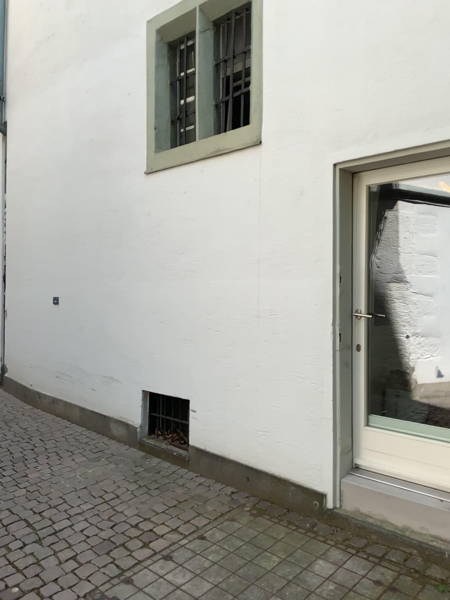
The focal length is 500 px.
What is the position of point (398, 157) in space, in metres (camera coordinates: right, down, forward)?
(0.93, -0.76, 2.70)

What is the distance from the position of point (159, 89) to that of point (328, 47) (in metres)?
1.78

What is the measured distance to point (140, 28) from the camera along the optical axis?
4.30m

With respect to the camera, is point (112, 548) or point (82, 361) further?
point (82, 361)

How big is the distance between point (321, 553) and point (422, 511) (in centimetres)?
58

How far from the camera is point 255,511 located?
3.11 m

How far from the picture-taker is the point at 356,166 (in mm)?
2904

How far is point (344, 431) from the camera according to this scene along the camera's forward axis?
3.07 meters

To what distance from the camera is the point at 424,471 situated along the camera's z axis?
2777mm

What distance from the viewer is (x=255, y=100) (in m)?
3.43

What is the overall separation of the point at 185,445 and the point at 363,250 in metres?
2.08

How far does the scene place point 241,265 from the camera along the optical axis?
3.47m

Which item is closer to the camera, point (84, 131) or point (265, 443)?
point (265, 443)

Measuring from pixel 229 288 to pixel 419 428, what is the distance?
1.52m

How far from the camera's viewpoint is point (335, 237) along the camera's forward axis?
9.92 ft

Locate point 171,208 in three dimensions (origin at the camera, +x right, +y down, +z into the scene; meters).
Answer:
(-0.44, -0.72, 4.01)

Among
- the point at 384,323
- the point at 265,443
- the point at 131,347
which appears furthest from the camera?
the point at 131,347

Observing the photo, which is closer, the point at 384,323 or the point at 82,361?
the point at 384,323

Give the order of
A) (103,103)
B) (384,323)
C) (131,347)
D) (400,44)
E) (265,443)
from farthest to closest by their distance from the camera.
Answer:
(103,103)
(131,347)
(384,323)
(265,443)
(400,44)

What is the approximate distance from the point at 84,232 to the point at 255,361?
2453 millimetres

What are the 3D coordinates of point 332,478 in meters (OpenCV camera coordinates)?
(0.64, 1.08, 3.00)

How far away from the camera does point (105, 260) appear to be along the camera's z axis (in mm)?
4629

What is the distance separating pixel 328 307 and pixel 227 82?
1985 millimetres
